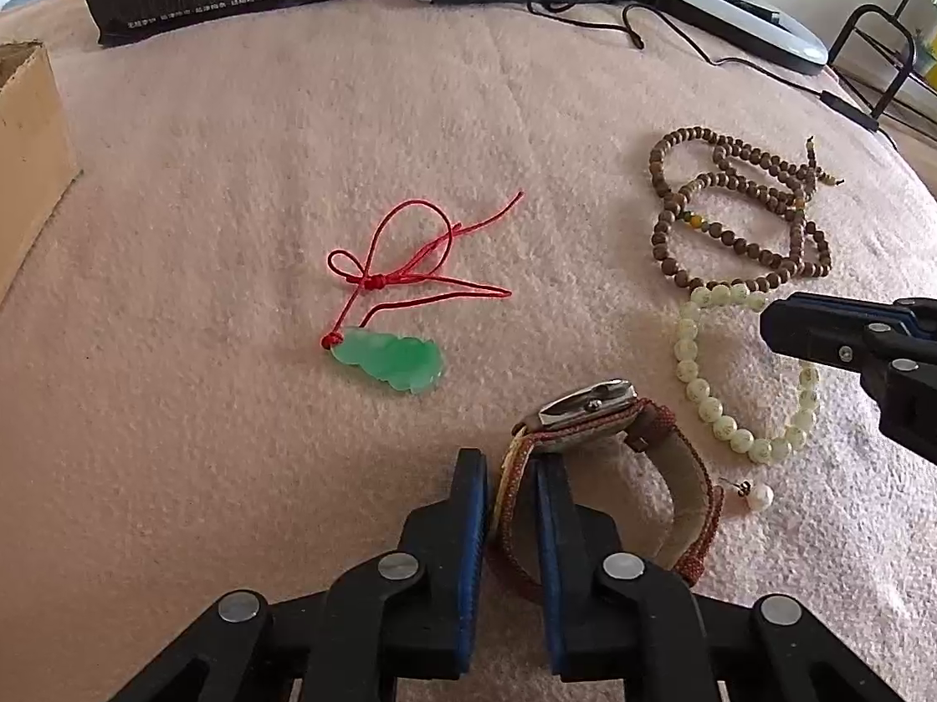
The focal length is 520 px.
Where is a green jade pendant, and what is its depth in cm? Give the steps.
Position in the image: (391, 359)
Endpoints: (330, 351), (442, 371)
Size in pixels = √((442 − 330)² + (371 − 351)²) = 114 px
Actual size ≈ 3.2 cm
Depth = focal length × actual size ÷ size in pixels = 520 × 3.2 ÷ 114 = 14.6 cm
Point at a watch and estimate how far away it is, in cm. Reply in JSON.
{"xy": [588, 404], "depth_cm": 12.2}
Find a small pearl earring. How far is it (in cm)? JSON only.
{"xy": [758, 497], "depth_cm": 13.8}
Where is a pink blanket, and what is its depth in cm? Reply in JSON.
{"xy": [169, 477], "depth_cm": 10.9}
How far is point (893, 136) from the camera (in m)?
1.36
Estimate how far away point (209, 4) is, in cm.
23.0
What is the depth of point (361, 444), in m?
0.13
